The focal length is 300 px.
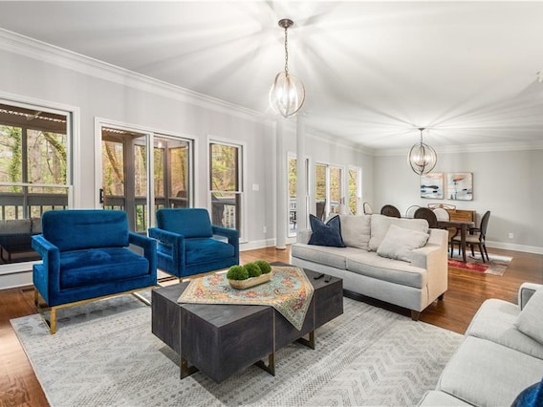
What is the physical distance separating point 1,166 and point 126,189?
4.56 feet

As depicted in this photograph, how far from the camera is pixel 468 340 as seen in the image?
1.52 meters

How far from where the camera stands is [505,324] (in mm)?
1645

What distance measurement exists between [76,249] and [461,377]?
3147 millimetres

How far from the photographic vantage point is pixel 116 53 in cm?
351

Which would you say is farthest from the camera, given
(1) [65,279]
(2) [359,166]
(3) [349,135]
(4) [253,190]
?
(2) [359,166]

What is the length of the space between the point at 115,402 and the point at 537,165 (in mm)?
9412

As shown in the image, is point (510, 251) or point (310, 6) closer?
point (310, 6)

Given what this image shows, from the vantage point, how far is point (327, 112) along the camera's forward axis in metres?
5.78

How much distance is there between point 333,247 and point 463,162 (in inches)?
261

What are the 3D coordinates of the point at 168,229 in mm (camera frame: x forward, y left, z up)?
(3708, 1275, -325)

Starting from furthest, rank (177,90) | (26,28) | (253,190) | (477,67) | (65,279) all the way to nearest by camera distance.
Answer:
1. (253,190)
2. (177,90)
3. (477,67)
4. (26,28)
5. (65,279)

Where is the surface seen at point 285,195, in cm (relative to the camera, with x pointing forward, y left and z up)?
(629, -29, 17)

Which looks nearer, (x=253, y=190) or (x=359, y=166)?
(x=253, y=190)

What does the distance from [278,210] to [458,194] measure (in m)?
5.37

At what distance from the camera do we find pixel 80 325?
2.48 meters

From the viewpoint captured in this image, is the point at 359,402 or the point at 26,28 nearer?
the point at 359,402

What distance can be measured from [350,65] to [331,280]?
271 cm

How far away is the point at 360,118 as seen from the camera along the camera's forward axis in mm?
6165

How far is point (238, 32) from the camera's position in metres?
3.03

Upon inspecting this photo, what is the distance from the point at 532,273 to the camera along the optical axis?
4.69m

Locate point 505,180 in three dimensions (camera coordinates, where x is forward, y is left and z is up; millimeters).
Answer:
(7636, -5873, 590)

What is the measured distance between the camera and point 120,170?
14.0ft
